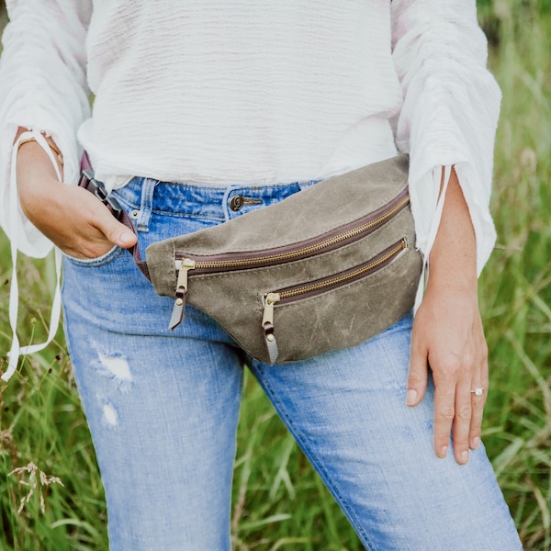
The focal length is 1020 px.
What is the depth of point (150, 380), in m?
1.072
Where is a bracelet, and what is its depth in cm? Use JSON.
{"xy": [50, 147], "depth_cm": 113.7}
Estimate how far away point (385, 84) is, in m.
1.099
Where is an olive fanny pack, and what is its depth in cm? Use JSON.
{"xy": [297, 265], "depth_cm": 100.6}
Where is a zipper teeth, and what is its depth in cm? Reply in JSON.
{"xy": [309, 248], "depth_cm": 100.4}
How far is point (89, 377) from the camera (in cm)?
111.4
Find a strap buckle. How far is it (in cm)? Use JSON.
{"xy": [100, 193], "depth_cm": 108.2}
